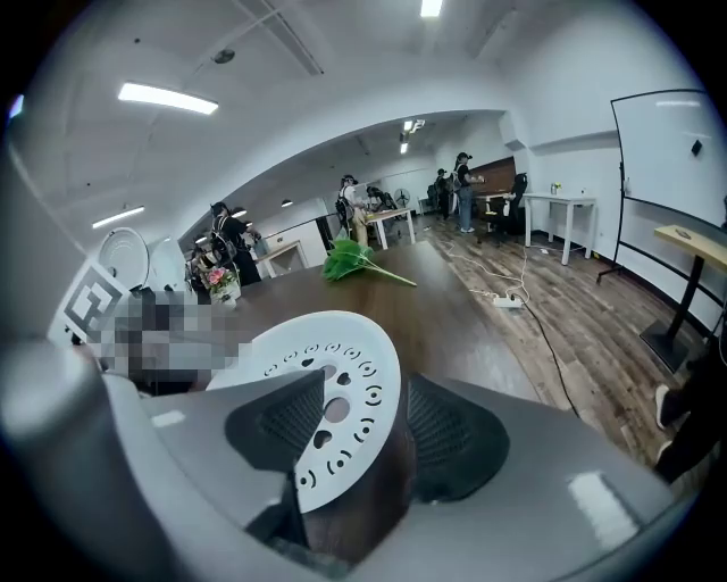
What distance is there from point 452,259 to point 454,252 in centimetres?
28.8

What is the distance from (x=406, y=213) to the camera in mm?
2862

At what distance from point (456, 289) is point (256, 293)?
2.090 ft

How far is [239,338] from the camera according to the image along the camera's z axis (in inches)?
12.35

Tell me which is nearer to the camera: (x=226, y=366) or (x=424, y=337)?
(x=424, y=337)

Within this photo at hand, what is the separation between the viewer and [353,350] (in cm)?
19.9

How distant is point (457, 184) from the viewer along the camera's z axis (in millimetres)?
2877

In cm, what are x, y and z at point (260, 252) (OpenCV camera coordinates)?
(-162.8, -55.3, 235.6)

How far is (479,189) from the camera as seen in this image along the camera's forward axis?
3.00 metres

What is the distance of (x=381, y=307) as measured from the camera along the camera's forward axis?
281 millimetres

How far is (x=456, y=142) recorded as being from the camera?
3.53m

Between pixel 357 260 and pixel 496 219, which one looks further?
pixel 496 219

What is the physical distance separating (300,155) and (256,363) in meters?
3.25

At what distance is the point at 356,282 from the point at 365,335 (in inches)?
9.15

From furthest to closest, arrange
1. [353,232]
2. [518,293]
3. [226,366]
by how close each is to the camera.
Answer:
1. [353,232]
2. [518,293]
3. [226,366]

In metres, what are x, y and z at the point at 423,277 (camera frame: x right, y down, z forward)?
(0.111, -0.022, 0.332)

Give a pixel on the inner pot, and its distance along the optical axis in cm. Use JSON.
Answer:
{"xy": [373, 370], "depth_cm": 16.6}

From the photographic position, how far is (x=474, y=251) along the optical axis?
2201 mm
